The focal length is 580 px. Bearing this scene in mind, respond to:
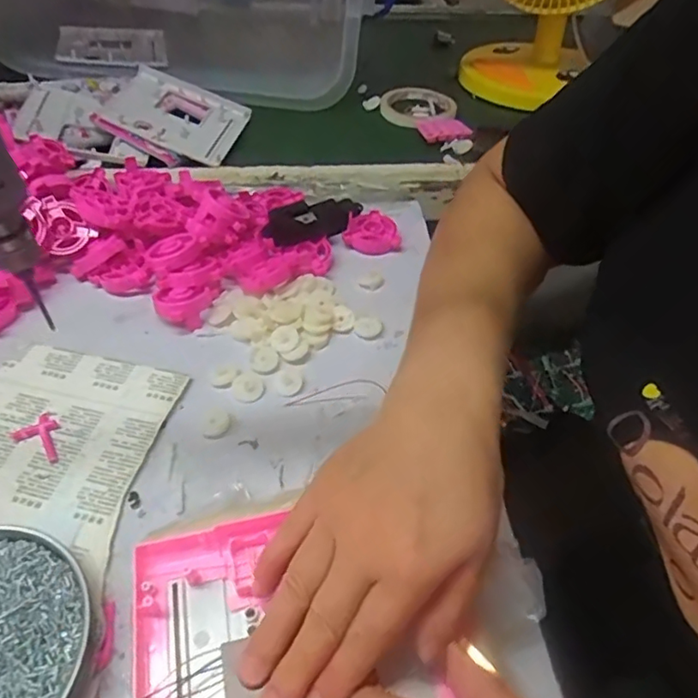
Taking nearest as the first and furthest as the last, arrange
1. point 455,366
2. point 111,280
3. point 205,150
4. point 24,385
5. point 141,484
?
point 455,366 → point 141,484 → point 24,385 → point 111,280 → point 205,150

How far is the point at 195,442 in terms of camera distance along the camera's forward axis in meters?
0.41

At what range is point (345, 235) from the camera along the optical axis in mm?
558

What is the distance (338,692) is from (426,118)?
0.67 m

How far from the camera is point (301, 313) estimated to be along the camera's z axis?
1.591 ft

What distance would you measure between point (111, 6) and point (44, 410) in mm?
828

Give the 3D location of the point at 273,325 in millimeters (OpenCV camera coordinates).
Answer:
(-62, -19, 473)

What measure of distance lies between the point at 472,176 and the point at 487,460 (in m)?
0.23

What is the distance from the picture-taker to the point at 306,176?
0.62 meters

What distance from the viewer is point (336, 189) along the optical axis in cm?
60.4

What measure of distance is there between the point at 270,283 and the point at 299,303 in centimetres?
3.0

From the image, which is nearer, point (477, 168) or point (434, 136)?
point (477, 168)

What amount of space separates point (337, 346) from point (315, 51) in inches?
26.18

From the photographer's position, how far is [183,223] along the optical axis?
51.9cm

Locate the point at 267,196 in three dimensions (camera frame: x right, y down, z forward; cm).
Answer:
(-8.3, -15.6, 59.1)

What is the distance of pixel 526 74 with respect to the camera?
807 mm

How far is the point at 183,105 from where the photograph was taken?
0.69 m

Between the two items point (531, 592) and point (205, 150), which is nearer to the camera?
point (531, 592)

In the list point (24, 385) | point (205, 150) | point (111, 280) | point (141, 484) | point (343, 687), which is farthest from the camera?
point (205, 150)

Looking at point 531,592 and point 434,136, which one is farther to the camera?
point 434,136

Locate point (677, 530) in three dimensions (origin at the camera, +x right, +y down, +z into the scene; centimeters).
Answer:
(13.4, 7.4, 23.4)

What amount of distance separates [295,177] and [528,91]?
0.41m

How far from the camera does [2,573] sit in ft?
1.06
